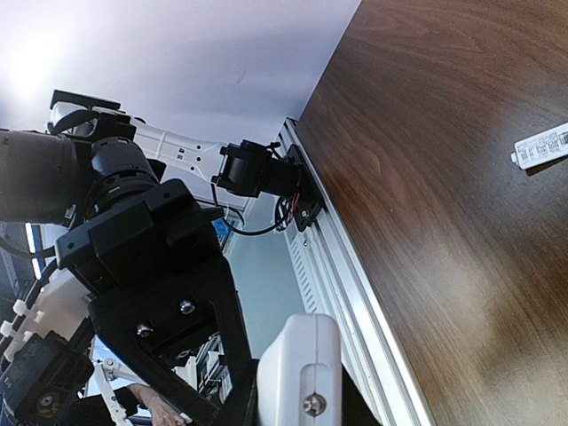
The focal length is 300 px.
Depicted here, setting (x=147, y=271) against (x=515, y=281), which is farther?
(x=515, y=281)

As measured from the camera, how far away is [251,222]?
73.8cm

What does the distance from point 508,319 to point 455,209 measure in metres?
0.109

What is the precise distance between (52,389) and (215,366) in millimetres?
682

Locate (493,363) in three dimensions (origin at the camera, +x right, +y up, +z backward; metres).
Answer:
(0.156, -0.115, -0.171)

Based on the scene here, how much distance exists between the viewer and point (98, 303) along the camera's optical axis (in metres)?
0.101

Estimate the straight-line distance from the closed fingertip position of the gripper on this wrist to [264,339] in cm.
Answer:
47.9

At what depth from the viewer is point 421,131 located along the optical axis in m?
0.301

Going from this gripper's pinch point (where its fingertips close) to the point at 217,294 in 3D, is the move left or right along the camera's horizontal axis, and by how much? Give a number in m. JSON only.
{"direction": "left", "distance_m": 0.029}

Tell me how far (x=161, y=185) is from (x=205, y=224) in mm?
26

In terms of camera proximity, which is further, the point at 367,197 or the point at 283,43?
the point at 283,43

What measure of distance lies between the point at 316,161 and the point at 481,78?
31.4 centimetres

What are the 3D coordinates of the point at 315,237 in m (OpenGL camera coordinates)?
(0.042, -0.040, -0.458)

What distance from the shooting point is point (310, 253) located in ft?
1.492

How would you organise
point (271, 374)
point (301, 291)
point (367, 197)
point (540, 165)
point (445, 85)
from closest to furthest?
point (271, 374) → point (540, 165) → point (445, 85) → point (367, 197) → point (301, 291)

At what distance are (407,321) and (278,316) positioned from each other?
288 mm

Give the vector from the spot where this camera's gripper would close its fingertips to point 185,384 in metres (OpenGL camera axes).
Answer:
(-0.040, -0.011, -0.004)

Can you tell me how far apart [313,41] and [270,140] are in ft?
0.837

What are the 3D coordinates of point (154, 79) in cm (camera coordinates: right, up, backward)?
(-28.2, 27.9, -55.4)

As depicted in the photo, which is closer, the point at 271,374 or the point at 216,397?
the point at 271,374

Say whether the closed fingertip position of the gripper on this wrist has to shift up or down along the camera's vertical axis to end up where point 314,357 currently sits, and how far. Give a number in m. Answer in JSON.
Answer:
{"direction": "up", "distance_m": 0.021}

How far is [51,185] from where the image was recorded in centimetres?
13.0

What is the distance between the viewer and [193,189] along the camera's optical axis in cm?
72.3

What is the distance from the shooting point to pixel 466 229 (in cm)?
22.9

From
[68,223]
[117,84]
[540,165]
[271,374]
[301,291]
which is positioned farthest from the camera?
[117,84]

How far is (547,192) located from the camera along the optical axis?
0.164 meters

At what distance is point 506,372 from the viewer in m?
0.159
